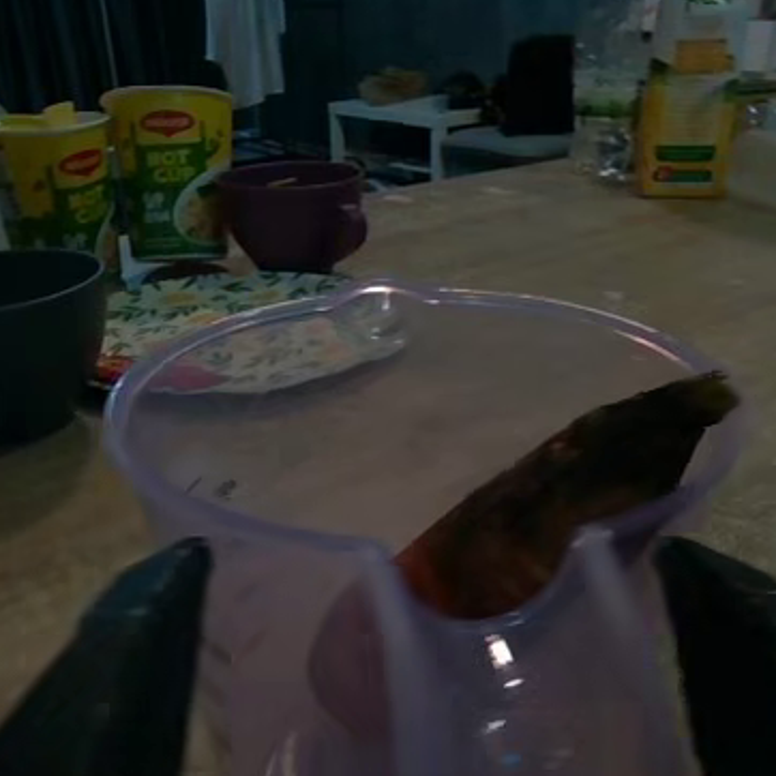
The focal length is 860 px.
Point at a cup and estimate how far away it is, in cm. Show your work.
Position in the image: (294, 215)
Edges: (231, 225), (361, 210)
Apparent span = √((361 − 231)² + (225 − 210)²) = 131 px
Actual span ≈ 7.9 cm
Depth = focal length × actual span ÷ apparent span = 860 × 7.9 ÷ 131 = 51.9 cm
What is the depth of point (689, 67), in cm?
68.3
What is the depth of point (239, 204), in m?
0.508
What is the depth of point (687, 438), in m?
0.106
